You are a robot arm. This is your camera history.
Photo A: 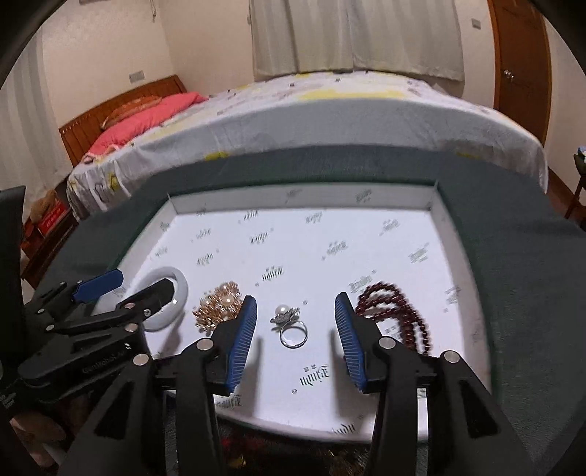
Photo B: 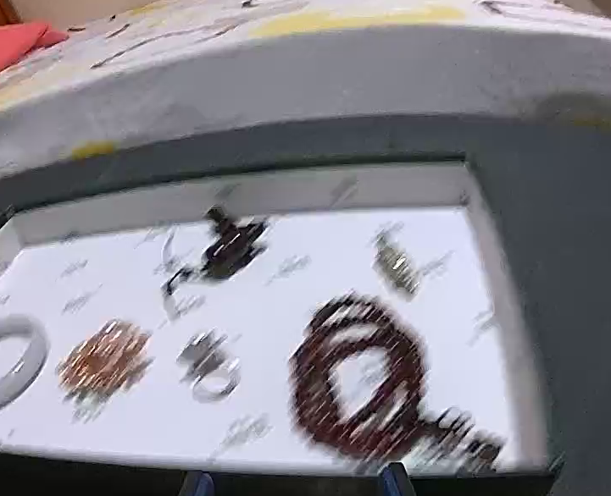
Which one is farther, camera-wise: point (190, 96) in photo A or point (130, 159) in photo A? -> point (190, 96) in photo A
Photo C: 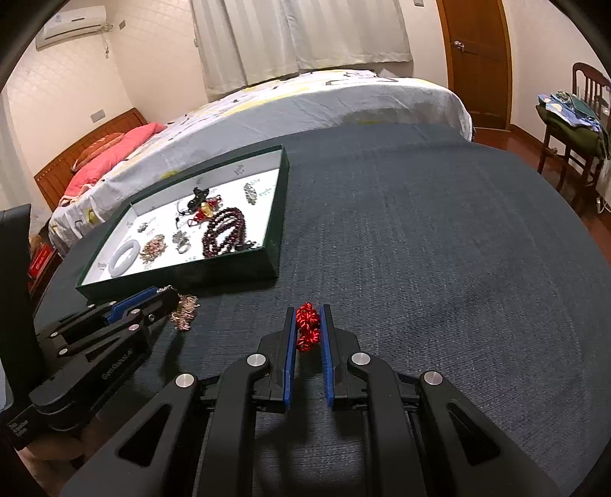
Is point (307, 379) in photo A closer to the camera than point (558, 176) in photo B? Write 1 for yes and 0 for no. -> 1
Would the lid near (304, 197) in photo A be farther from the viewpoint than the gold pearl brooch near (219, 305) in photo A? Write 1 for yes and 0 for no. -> 1
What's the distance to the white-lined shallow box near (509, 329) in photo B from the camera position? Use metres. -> 0.20 m
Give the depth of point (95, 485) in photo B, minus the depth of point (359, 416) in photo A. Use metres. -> 0.06 m
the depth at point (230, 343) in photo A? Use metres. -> 0.08 m
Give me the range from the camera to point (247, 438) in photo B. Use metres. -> 0.19 m
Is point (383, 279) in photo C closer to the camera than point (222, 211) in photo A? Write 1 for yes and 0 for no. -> 1
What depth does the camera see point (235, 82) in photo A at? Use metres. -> 1.55 m
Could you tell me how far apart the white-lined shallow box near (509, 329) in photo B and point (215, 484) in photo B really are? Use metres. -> 0.13 m
